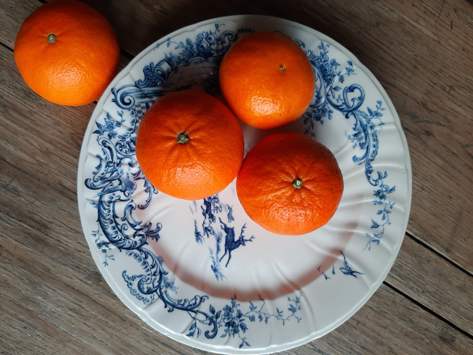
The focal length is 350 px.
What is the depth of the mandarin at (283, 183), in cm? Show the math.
Edge pixels: (236, 183), (343, 183)
True span ≈ 7.1 cm
Span in the image = 343 − 236 = 107 px
Depth = focal length × true span ÷ span in the image = 350 × 7.1 ÷ 107 = 23.2 cm
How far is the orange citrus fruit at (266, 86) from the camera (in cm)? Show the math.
Edge pixels: (266, 32), (266, 129)
True span ≈ 6.4 cm
Span in the image = 129 − 32 = 97 px
Depth = focal length × true span ÷ span in the image = 350 × 6.4 ÷ 97 = 23.1 cm
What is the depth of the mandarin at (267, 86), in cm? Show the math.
Edge pixels: (267, 32), (267, 129)
True span ≈ 6.4 cm
Span in the image = 129 − 32 = 97 px
Depth = focal length × true span ÷ span in the image = 350 × 6.4 ÷ 97 = 23.1 cm
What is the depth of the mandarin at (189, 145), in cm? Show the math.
Edge pixels: (189, 89), (189, 200)
True span ≈ 7.2 cm
Span in the image = 200 − 89 = 111 px
Depth = focal length × true span ÷ span in the image = 350 × 7.2 ÷ 111 = 22.7 cm
